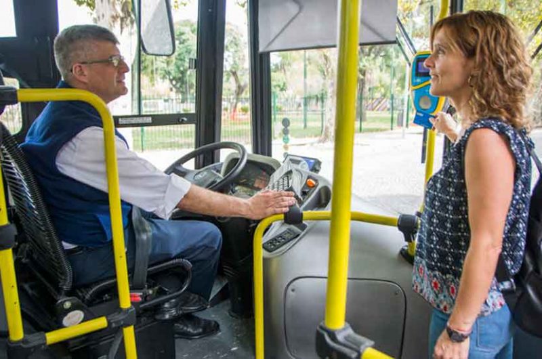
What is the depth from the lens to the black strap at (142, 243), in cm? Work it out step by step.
Edges: (139, 209), (139, 289)
Physical size across the line of sight ≈ 26.7 cm
Size in pixels = 289 − 209 = 80 px
Focal length ≈ 460 px
Depth = focal length × physical size ÷ size in pixels = 460 × 26.7 ÷ 80 = 153.5 cm
